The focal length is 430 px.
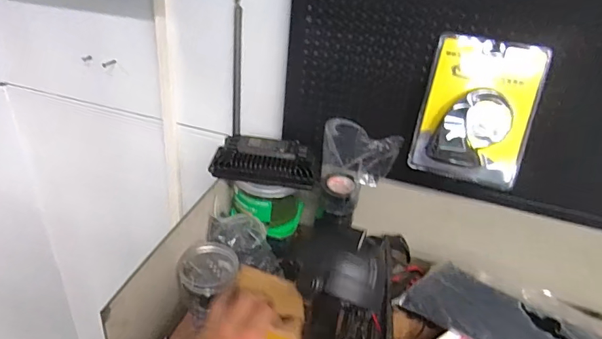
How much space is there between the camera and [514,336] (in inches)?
22.75

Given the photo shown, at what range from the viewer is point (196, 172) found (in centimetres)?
87.4

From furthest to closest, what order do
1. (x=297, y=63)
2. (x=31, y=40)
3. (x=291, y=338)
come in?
(x=31, y=40)
(x=297, y=63)
(x=291, y=338)

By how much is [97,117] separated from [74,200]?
0.828 ft

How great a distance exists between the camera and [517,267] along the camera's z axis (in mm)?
800

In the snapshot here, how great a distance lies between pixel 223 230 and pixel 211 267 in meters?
0.059

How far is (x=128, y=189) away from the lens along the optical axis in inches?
45.82

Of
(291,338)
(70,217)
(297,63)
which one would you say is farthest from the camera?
(70,217)

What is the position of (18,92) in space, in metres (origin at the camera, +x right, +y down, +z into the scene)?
(-0.662, -0.181, 0.949)

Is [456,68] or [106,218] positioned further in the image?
[106,218]

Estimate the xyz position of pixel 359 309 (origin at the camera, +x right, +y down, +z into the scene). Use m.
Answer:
(0.074, 0.180, 0.566)

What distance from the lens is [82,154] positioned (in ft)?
3.596

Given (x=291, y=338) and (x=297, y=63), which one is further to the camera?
(x=297, y=63)

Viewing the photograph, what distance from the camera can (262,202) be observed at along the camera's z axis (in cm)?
68.6

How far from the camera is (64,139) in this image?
3.469 feet

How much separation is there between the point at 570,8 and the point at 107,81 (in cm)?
94.1

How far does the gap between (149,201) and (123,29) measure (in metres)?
0.471

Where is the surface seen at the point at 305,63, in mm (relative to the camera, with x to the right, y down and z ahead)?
(6, -165, 667)

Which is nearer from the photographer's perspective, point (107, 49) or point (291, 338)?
point (291, 338)

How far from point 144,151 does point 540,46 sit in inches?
36.42

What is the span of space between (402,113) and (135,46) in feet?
2.210

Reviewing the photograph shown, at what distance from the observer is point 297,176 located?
661 mm

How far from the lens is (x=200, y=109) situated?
816 mm
